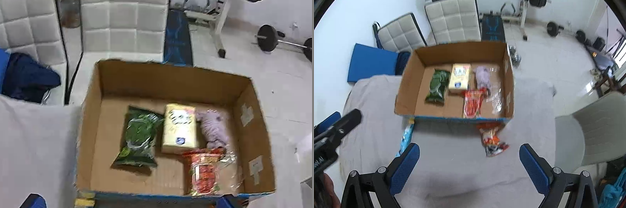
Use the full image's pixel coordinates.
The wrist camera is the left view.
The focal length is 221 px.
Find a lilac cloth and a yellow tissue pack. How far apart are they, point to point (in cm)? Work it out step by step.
Lilac cloth: at (214, 127), depth: about 40.8 cm
Yellow tissue pack: at (179, 128), depth: about 40.9 cm
Difference in the image plane: about 7.2 cm
Depth difference = 40.9 - 40.8 = 0.1 cm
Straight-line distance = sqrt(difference in the image plane^2 + depth difference^2) = sqrt(7.2^2 + 0.1^2) = 7.2 cm
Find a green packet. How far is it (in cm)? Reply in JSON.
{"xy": [138, 137], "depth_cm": 40.0}
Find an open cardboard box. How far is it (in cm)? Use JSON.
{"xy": [89, 140], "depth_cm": 38.2}
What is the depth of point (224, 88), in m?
0.44
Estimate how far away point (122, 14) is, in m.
0.85
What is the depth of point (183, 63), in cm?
136.1
